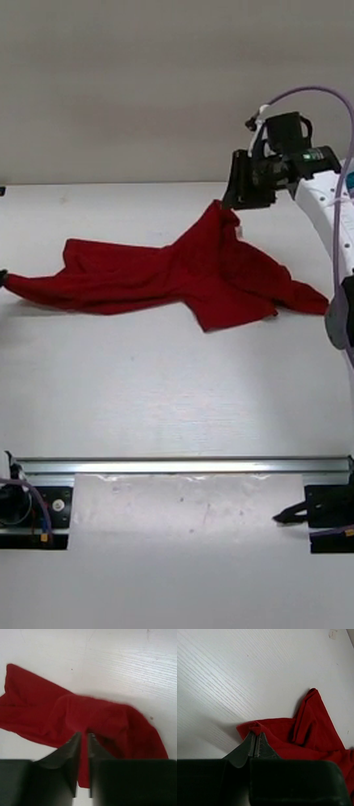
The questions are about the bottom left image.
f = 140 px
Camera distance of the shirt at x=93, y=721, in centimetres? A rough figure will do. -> 30 centimetres
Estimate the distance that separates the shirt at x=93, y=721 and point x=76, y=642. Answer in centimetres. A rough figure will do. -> 19 centimetres
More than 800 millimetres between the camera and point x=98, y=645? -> nope
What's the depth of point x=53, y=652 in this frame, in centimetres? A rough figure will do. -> 37 centimetres
